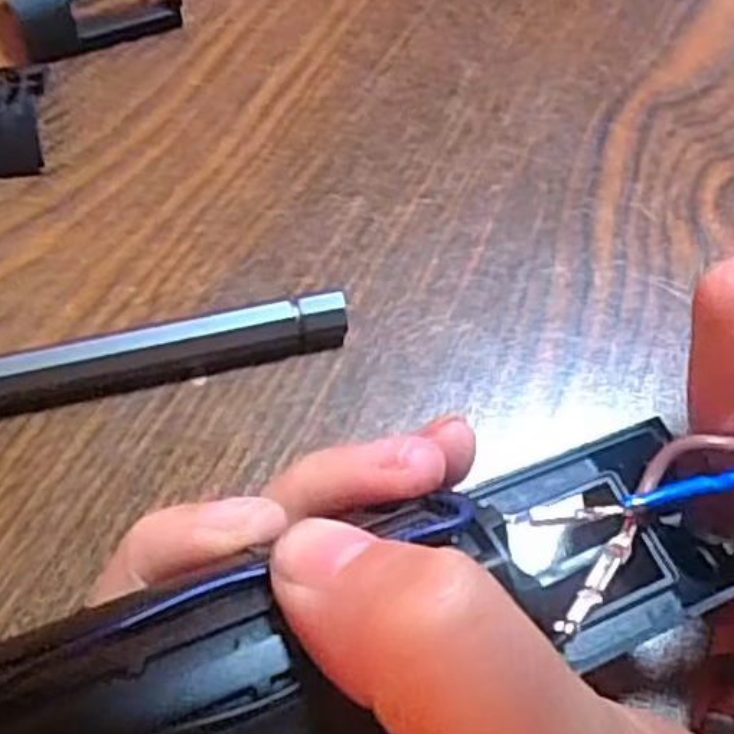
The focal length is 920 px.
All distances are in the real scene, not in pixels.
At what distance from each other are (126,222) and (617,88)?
13.4cm

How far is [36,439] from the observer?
0.19 metres

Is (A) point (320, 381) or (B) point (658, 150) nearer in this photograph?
(A) point (320, 381)

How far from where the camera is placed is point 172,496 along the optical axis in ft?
0.60

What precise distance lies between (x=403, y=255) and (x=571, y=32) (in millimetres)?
93

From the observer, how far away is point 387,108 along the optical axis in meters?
0.24

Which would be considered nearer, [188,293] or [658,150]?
[188,293]

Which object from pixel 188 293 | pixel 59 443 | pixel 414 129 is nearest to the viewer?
pixel 59 443

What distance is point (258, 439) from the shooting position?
19.0cm

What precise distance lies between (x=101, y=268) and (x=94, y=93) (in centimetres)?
5.8

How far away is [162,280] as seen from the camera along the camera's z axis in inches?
8.23

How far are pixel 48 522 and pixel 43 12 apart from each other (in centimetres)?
14.1

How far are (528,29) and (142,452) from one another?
16.1cm

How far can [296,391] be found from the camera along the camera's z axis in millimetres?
196

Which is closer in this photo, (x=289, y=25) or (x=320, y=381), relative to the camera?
(x=320, y=381)

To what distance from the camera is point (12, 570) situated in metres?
0.17

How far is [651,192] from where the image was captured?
0.752 feet

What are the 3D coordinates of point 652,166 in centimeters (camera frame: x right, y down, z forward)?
(7.2, -5.1, 23.4)

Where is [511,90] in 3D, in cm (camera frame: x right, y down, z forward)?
(3.8, -7.4, 24.5)

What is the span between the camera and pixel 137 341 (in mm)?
189

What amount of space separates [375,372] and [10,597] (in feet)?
0.28

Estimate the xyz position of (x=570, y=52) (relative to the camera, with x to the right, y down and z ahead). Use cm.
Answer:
(5.6, -8.6, 25.4)

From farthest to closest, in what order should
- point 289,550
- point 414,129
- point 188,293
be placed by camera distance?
point 414,129, point 188,293, point 289,550
